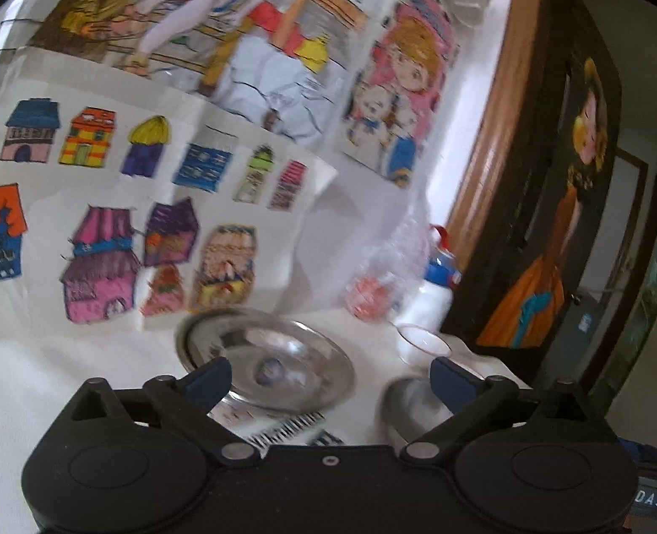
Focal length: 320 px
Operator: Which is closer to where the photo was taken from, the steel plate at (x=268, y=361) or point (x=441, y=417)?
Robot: Point (x=441, y=417)
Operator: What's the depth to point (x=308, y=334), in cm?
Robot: Roughly 34.4 cm
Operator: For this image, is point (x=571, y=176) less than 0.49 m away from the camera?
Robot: No
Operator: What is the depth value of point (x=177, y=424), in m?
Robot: Roughly 0.064 m
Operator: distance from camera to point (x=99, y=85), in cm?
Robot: Roughly 16.0 cm
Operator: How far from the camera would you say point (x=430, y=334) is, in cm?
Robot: Roughly 46.7 cm
